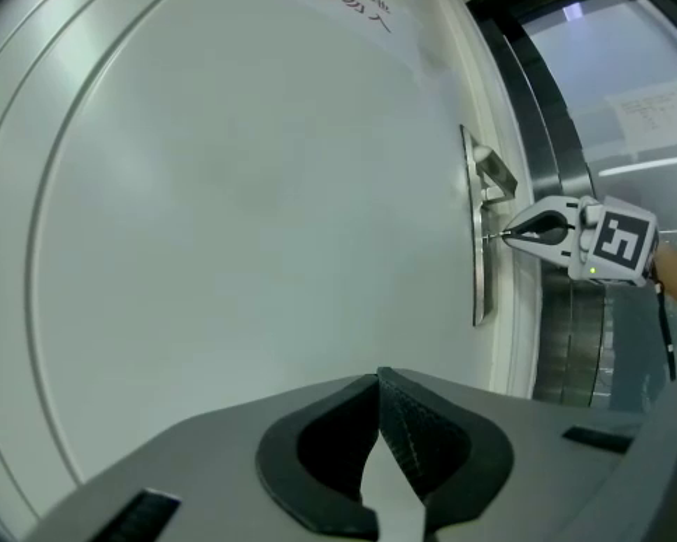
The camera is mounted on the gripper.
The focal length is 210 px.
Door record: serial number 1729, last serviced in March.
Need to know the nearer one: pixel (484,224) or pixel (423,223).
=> pixel (423,223)
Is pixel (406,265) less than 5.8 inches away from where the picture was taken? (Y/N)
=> N
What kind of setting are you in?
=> You are indoors, right in front of a pale door beside a glass panel.
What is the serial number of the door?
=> Serial number 1729
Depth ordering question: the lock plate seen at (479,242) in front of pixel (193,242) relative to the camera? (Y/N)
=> N
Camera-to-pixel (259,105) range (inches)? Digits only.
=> 5.3
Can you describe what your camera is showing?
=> A pale door with a metal handle and plate fills most of the view, while another gripper with a black and white marker reaches toward the handle from the right and your own dark-tipped gripper sits at the bottom.
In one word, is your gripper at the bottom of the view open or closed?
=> Closed
